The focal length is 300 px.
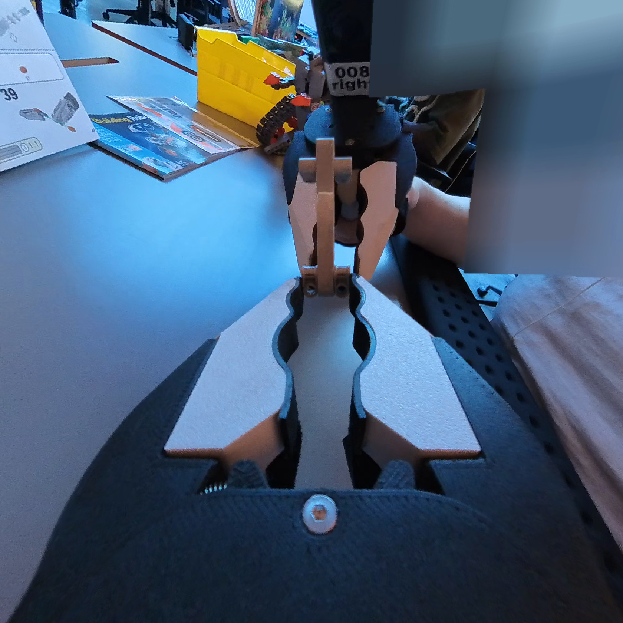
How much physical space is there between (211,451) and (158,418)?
18mm

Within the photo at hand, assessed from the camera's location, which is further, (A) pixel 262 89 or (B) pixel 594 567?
(A) pixel 262 89

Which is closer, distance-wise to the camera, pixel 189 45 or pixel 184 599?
pixel 184 599

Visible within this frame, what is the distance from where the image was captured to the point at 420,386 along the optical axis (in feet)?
0.251

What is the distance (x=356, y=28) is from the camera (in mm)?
171

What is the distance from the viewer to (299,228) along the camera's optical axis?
193 mm

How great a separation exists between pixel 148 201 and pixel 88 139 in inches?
3.91

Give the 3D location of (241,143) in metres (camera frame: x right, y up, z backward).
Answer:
(-0.110, 0.270, -0.483)

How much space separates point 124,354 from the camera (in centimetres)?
17.8

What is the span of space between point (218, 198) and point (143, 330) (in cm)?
20.0

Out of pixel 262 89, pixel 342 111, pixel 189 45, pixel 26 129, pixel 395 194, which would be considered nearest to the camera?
pixel 395 194

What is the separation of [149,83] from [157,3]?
206.45 inches

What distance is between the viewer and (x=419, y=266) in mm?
361

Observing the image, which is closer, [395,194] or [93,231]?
[395,194]

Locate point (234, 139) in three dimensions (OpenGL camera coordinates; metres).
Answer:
(-0.121, 0.278, -0.485)

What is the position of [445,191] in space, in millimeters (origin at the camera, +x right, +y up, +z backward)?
(562, 500, -1200)

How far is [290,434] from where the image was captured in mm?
81

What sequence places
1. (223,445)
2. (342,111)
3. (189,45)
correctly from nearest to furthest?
(223,445) → (342,111) → (189,45)

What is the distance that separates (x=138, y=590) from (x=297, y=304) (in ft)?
0.309

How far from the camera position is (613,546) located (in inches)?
6.84

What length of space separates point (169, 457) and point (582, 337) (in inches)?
11.67

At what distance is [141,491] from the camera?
6.0 centimetres

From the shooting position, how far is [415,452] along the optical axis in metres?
0.063
